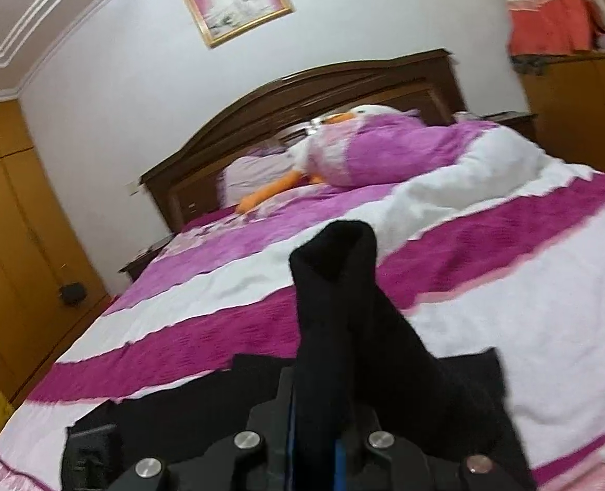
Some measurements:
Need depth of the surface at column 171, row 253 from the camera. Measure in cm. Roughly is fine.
150 cm

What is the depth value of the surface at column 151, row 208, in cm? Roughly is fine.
222 cm

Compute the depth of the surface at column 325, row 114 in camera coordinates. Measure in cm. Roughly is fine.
183 cm

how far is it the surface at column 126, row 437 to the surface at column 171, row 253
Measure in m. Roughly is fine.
1.28 m

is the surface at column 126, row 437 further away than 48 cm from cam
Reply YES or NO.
NO

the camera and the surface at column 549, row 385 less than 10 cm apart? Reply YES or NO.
NO

